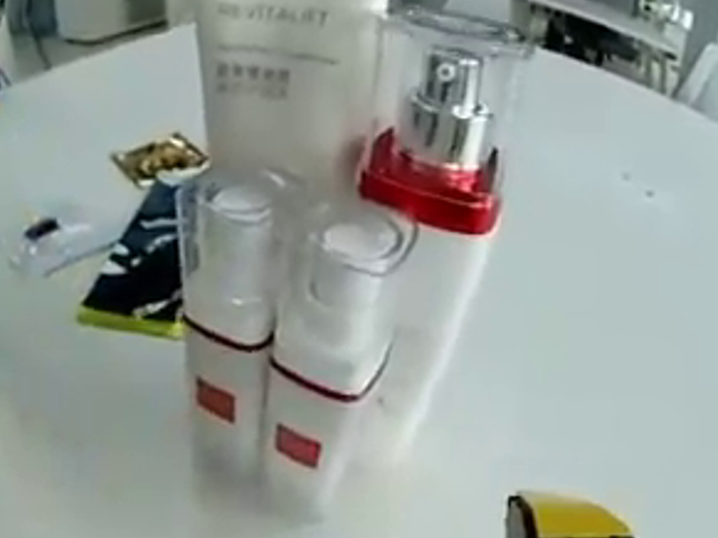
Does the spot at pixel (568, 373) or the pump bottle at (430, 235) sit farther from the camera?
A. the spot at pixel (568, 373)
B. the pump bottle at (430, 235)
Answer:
A
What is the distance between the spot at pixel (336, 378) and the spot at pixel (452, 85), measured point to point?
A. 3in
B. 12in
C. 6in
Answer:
A
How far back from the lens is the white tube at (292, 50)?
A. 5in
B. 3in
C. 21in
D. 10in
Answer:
A
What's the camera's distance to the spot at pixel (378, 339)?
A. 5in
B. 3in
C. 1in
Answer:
A
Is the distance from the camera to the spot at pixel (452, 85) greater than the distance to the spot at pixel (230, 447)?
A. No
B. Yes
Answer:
A
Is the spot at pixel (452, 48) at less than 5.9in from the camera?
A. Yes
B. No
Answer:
A
